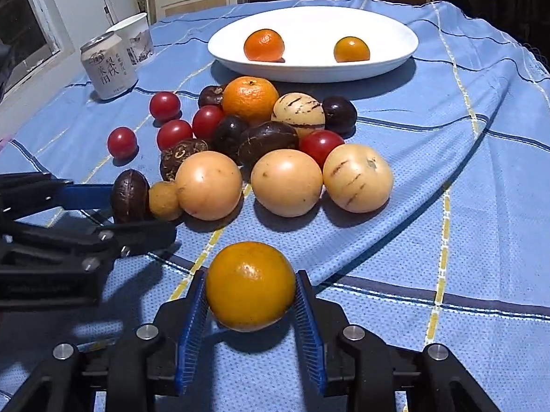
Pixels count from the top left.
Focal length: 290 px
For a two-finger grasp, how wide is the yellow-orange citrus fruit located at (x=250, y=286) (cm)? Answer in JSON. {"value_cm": 3.5}
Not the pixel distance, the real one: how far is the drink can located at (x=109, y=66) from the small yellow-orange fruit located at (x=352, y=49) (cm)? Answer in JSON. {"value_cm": 29.8}
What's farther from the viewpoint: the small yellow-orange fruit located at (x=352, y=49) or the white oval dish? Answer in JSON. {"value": "white oval dish"}
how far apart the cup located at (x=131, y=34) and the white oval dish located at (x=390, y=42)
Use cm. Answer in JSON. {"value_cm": 37.7}
